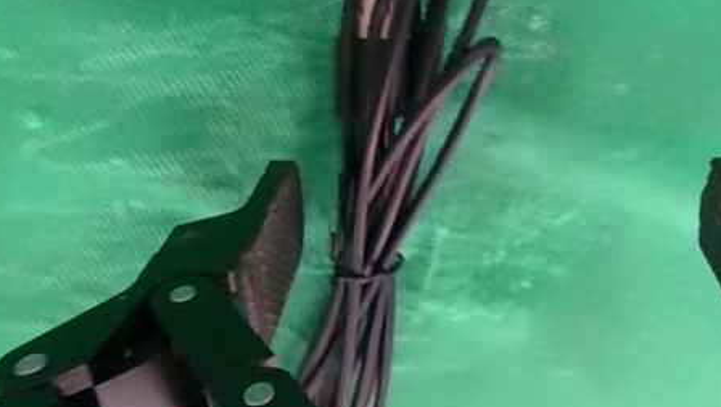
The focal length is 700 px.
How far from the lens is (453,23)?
0.156 metres

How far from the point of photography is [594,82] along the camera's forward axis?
167 mm

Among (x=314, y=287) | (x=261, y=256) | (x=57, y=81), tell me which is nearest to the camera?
(x=261, y=256)

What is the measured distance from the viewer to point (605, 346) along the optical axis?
0.201m

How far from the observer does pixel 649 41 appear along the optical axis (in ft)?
0.540

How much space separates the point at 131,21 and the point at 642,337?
16.0 centimetres

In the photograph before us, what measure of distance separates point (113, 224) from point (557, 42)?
110mm

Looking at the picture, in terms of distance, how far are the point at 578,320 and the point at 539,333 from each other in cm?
1.2

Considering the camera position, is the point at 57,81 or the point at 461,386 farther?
the point at 461,386

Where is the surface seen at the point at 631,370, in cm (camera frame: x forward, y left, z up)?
(20.6, -8.2, -5.1)

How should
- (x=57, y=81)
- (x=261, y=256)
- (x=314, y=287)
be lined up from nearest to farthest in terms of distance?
(x=261, y=256) < (x=57, y=81) < (x=314, y=287)

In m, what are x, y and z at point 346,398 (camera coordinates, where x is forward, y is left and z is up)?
(0.175, 0.003, -0.047)

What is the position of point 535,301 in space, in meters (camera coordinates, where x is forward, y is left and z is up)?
(0.191, -0.048, -0.027)

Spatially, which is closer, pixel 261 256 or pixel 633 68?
pixel 261 256

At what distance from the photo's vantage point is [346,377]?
0.172m

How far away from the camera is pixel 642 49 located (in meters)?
0.165

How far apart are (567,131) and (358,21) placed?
0.061 m

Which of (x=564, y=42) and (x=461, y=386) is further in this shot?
(x=461, y=386)

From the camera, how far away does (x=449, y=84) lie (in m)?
0.150

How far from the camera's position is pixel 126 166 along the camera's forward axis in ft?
0.530

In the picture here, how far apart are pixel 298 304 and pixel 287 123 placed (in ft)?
0.155

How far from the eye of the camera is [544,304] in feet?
0.630

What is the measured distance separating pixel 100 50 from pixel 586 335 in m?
0.145
